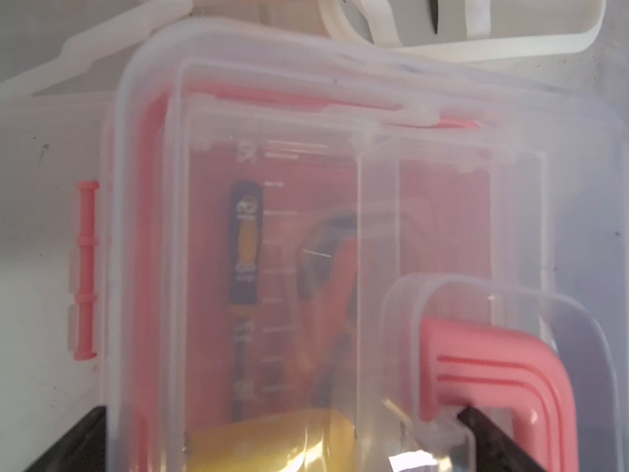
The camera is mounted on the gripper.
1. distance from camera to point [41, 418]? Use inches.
It's roughly 6.3 in from the lens.
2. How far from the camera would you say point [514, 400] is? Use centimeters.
Roughly 9.9 cm.
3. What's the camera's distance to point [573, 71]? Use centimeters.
Close to 29.4 cm.
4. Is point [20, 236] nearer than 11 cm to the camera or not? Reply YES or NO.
NO
